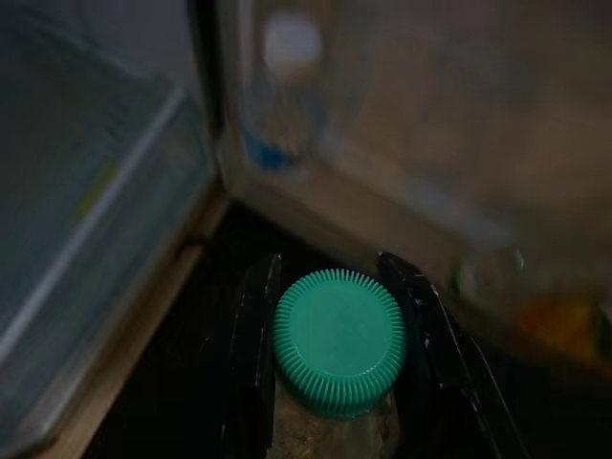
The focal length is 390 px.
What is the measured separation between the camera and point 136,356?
0.62 meters

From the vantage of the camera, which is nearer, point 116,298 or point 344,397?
point 344,397

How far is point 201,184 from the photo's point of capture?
1.983ft

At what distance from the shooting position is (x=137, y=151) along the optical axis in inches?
16.19

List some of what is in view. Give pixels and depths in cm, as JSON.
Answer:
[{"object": "ribbed green cap", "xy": [339, 340], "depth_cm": 7.9}]

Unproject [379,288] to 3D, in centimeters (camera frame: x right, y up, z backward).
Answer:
(1.6, -1.3, -8.7)

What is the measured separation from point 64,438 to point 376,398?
684 millimetres

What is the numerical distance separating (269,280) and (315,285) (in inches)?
0.42

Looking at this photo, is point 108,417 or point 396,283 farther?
point 108,417

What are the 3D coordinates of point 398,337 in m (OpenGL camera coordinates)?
(0.018, -0.022, -0.080)

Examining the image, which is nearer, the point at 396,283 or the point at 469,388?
the point at 469,388

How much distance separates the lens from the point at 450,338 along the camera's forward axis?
0.240 ft

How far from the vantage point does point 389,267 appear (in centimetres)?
9.6

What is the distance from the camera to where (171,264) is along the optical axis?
657 mm

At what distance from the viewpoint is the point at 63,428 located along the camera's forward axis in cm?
57.6

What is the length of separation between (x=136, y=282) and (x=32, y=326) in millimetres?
188

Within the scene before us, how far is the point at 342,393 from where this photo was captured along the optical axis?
0.239 feet
